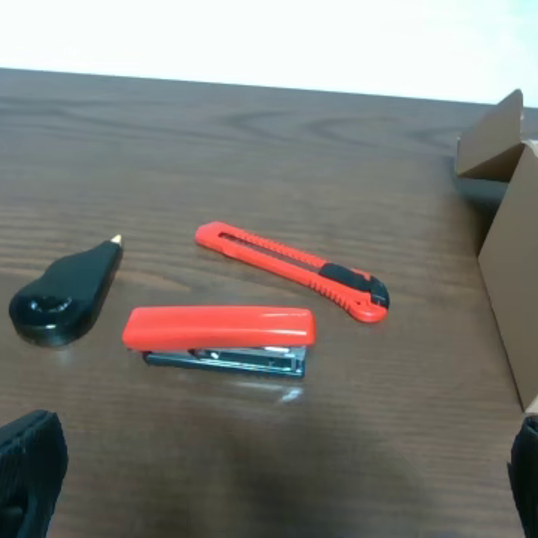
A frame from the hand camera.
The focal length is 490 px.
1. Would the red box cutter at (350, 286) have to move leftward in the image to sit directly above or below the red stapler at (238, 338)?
Yes.
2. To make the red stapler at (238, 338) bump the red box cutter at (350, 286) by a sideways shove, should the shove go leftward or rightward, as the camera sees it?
Rightward.
